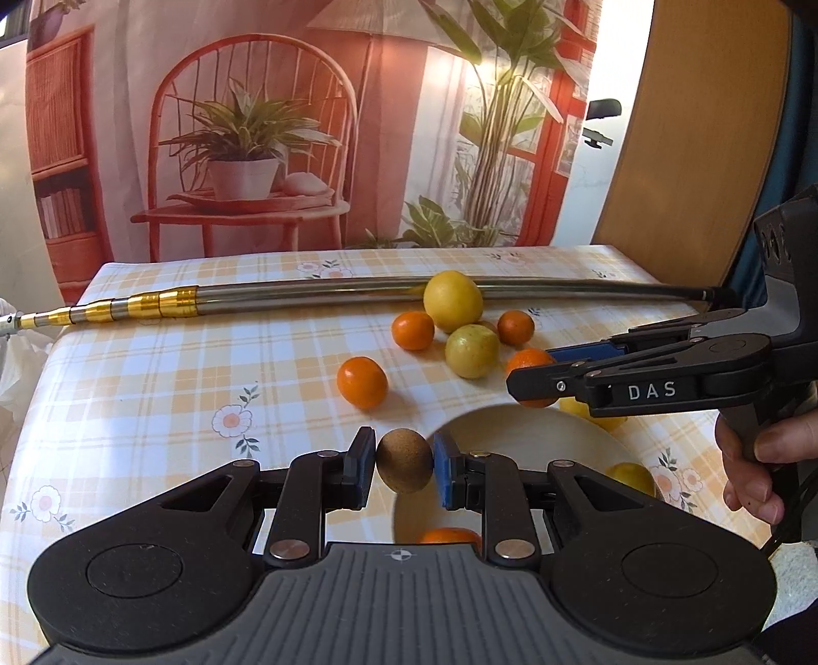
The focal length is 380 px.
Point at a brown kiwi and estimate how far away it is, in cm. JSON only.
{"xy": [403, 463], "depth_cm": 13.3}
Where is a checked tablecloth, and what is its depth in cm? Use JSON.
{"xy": [153, 389], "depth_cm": 26.7}
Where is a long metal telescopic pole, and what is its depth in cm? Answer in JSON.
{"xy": [357, 294], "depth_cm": 38.1}
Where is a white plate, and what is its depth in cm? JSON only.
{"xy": [516, 445], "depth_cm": 26.9}
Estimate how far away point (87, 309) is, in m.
0.301
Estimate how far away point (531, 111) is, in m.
0.668
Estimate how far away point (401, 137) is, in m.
0.673
